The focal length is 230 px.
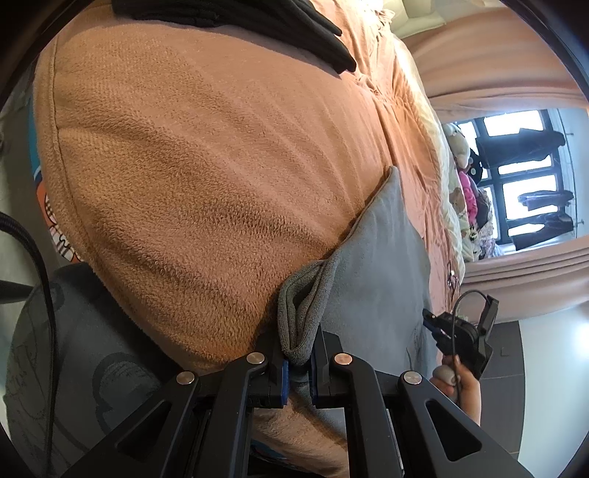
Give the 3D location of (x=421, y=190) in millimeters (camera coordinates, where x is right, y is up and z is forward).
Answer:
(420, 213, 646)

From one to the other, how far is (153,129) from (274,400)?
0.367ft

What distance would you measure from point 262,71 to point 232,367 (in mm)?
182

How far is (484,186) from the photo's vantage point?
1545mm

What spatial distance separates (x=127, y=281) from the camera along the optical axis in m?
0.064

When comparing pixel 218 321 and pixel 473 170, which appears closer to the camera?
pixel 218 321

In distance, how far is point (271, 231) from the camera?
0.116 m

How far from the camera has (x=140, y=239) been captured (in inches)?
2.58

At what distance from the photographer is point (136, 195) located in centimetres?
6.5

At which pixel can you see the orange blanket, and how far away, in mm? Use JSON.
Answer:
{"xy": [206, 176], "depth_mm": 85}

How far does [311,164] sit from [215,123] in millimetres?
77

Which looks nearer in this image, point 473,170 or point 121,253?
point 121,253

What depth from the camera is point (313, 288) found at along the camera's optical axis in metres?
0.119

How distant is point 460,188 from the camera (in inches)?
50.59

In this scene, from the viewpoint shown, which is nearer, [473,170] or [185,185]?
[185,185]

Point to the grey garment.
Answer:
(372, 264)

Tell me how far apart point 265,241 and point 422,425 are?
0.339 ft

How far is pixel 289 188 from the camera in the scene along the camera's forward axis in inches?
5.12

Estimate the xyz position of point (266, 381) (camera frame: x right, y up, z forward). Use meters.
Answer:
(-0.010, -0.046, 0.073)
